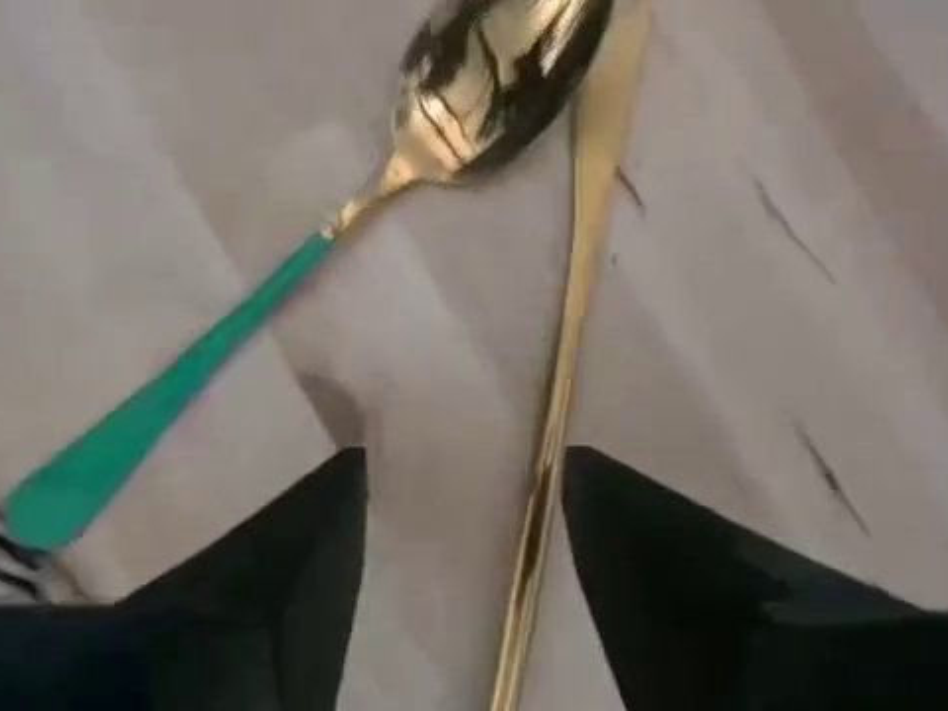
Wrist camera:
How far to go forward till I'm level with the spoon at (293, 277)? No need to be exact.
Ignoring sideways offset, the spoon at (293, 277) is ahead of the fingertips along the gripper's axis by 7 cm.
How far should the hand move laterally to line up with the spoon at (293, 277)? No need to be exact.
The off-center distance of the spoon at (293, 277) from the gripper centerline is 4 cm left.
